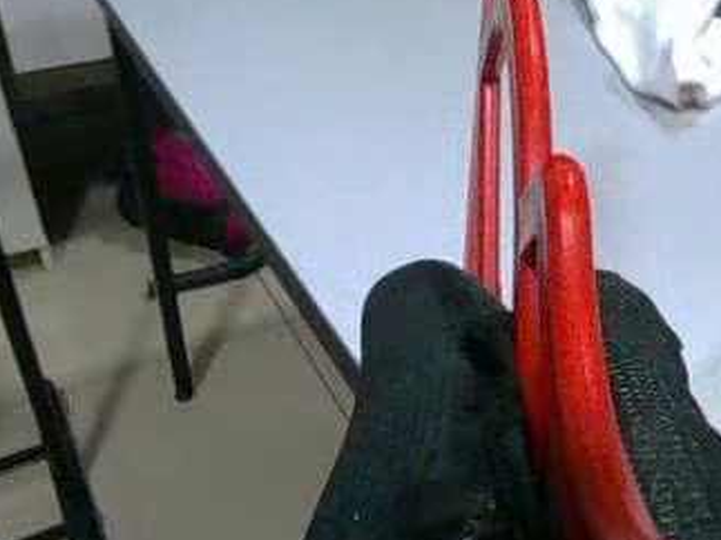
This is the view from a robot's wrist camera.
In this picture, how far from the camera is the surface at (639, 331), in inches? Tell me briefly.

Maybe 2.9 inches.

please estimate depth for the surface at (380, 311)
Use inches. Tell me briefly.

The camera is 3.3 inches from the surface at (380, 311).

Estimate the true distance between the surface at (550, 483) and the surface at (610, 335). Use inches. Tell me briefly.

~0.6 inches

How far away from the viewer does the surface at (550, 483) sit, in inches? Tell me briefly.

Estimated at 2.5 inches.

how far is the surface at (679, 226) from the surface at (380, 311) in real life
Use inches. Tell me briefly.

I get 11.4 inches.

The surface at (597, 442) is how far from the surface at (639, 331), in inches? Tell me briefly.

Best guess: 0.6 inches.

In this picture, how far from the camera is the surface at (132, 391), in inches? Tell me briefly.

Approximately 50.7 inches.

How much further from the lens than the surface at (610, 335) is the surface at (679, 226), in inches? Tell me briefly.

The surface at (679, 226) sits 10.8 inches further back.

